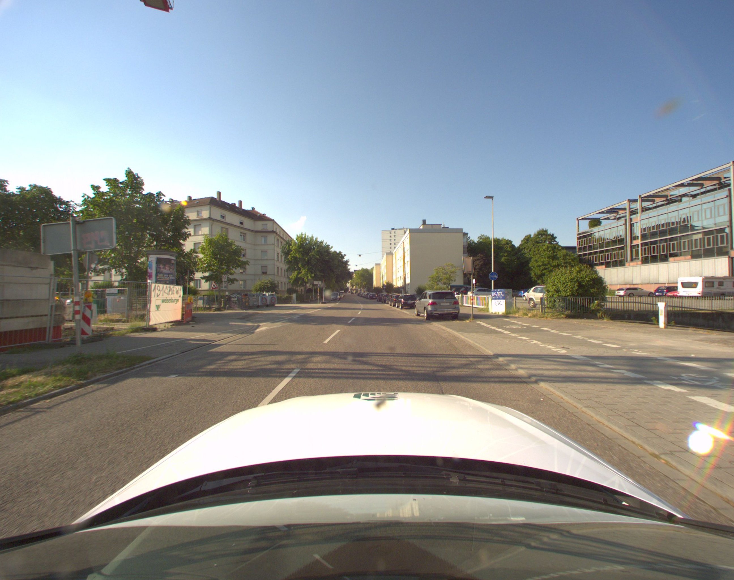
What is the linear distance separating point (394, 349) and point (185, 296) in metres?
14.3

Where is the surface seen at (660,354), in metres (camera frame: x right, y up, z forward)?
(6.93, -1.56, 6.61)

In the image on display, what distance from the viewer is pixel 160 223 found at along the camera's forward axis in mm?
17140

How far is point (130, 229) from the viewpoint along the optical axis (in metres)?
16.1

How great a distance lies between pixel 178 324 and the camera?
13346mm

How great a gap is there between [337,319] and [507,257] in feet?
185

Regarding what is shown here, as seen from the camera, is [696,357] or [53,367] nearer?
[53,367]

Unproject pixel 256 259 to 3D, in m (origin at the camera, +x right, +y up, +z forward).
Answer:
(-23.15, 5.74, 54.96)

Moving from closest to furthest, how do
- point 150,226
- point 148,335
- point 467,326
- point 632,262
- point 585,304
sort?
point 148,335, point 467,326, point 585,304, point 150,226, point 632,262

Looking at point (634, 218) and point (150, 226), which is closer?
point (150, 226)

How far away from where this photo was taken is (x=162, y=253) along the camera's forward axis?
645 inches

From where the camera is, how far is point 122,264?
16354 millimetres

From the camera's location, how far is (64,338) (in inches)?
324

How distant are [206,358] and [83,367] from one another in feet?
6.94

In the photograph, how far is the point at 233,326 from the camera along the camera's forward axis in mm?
13454

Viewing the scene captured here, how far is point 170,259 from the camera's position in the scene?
55.2 ft

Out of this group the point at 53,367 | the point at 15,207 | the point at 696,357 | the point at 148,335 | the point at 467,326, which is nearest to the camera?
the point at 53,367

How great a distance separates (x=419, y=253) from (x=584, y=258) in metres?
34.7

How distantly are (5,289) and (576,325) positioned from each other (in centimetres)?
2035

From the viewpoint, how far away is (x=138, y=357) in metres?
6.53

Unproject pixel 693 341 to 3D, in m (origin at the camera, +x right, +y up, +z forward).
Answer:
(9.39, -1.52, 8.01)

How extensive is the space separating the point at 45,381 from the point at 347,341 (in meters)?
6.34

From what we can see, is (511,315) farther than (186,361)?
Yes
